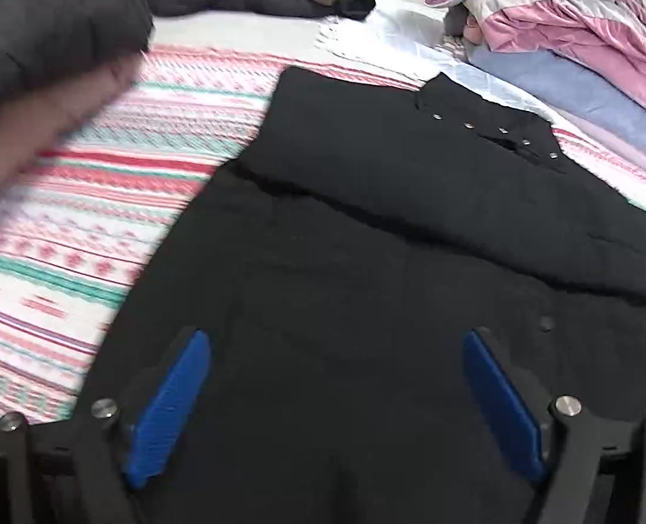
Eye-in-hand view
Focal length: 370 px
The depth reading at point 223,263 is 24.4 centimetres.
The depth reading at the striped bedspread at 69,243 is 24.2 centimetres.
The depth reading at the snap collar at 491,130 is 46.2 centimetres.
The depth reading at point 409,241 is 30.4 centimetres.
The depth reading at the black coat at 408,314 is 25.5 centimetres.
